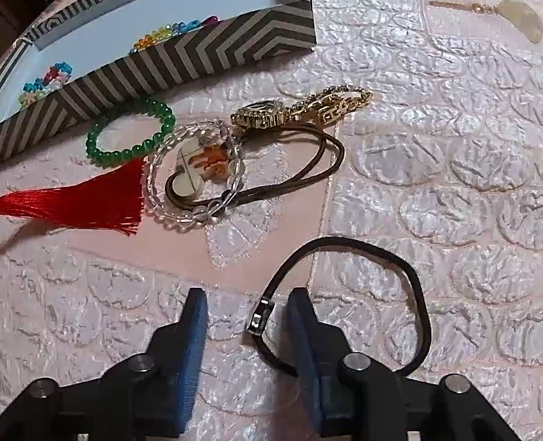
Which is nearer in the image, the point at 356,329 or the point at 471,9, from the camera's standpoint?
the point at 356,329

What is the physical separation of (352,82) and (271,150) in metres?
0.065

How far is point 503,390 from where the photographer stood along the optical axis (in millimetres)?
93

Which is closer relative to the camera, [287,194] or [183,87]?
[287,194]

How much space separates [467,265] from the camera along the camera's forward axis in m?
0.120

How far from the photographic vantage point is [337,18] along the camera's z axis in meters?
0.212

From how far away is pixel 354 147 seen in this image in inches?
6.15

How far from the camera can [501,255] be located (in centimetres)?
11.7

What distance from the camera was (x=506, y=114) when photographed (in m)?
0.146

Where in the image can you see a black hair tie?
[347,301]

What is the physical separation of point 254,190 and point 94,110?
0.467ft

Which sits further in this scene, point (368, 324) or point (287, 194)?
point (287, 194)

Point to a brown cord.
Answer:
(292, 160)

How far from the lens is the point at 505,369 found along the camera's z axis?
0.318ft

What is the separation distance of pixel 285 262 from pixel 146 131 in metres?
0.124

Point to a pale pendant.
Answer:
(521, 18)

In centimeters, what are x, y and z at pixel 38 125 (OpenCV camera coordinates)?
(-17.6, -7.2, 20.3)

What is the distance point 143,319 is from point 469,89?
210mm

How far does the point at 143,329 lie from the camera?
0.135m

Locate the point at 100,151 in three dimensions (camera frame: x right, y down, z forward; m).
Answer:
(-0.108, -0.043, 0.189)

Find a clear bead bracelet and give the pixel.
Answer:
[195, 171]
